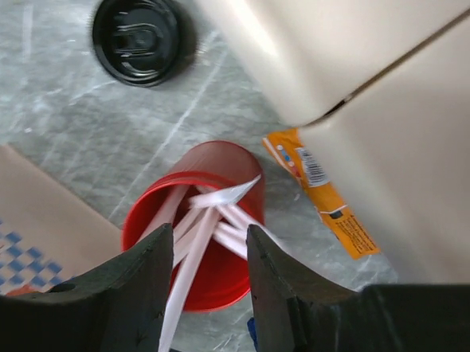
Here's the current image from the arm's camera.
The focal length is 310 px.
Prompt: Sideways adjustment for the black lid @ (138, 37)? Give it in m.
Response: left by 0.077

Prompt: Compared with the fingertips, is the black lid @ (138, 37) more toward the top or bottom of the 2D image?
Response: top

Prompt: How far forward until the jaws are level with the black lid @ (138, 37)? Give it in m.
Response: 0.226

